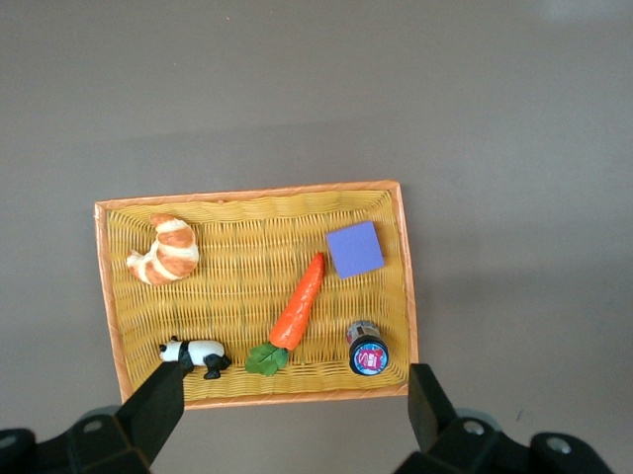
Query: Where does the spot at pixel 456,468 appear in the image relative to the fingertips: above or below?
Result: Below
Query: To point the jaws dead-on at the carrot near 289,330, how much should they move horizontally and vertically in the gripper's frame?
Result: Left by 3.2 cm, down by 9.0 cm
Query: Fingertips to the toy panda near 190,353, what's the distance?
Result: 41.6 cm
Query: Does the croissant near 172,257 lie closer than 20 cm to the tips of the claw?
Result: No
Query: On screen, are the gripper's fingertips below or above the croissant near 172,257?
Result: Below
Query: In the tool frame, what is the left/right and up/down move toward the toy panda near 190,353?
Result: Left by 17.1 cm, down by 12.6 cm
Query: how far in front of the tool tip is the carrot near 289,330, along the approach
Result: 35.0 cm
